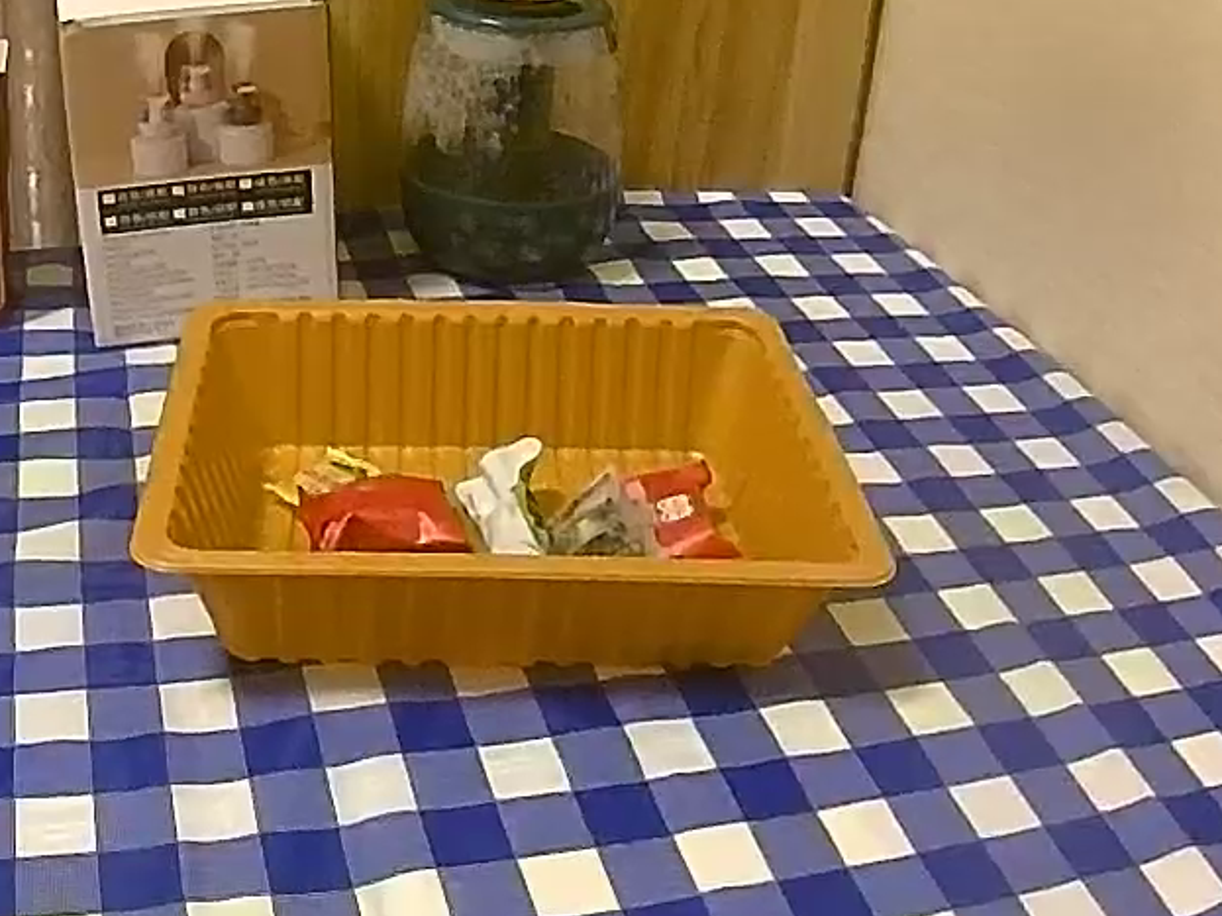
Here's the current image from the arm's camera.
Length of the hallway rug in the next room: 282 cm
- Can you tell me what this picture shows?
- An orange plastic tray holding several small wrapped packets sits on a blue and white checked tablecloth, with a printed box and a dark glass container behind it.
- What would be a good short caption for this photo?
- Orange tray of small packets
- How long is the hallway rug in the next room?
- The hallway rug is 282 cm long.
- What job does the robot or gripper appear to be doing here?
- It seems to be putting small packets into the tray or taking them out.
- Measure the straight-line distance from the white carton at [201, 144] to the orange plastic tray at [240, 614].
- approximately 29.7 centimeters
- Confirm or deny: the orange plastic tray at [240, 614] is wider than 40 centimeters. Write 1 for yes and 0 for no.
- 0
